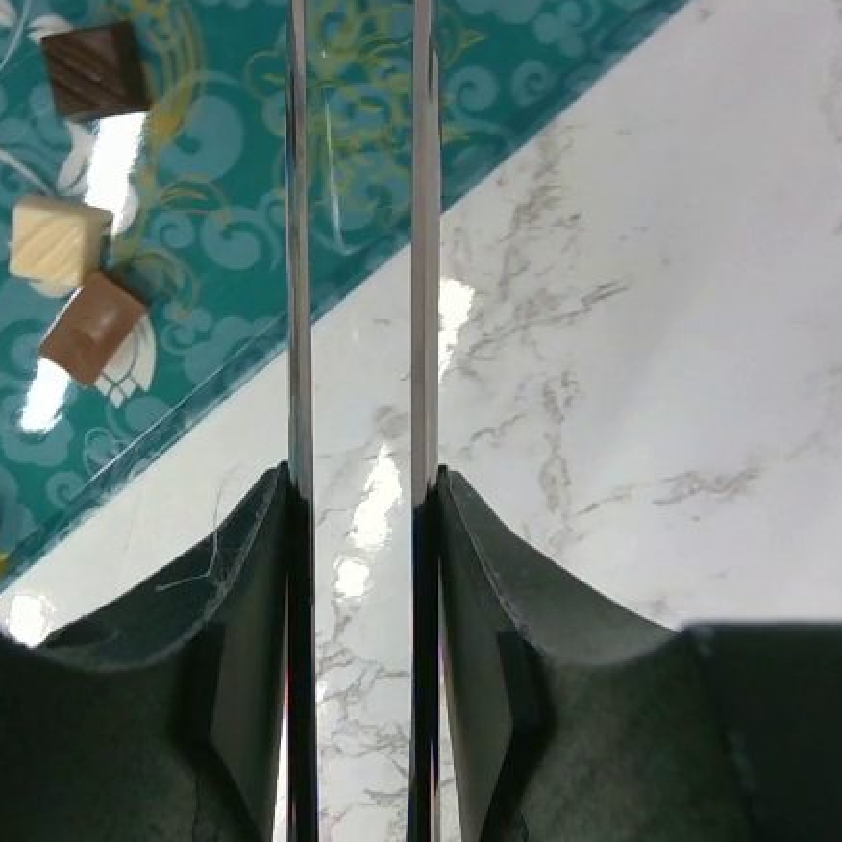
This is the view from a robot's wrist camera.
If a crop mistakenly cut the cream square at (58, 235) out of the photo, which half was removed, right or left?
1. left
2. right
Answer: 1. left
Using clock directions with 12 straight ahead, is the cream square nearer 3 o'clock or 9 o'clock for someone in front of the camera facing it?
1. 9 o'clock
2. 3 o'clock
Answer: 2. 3 o'clock
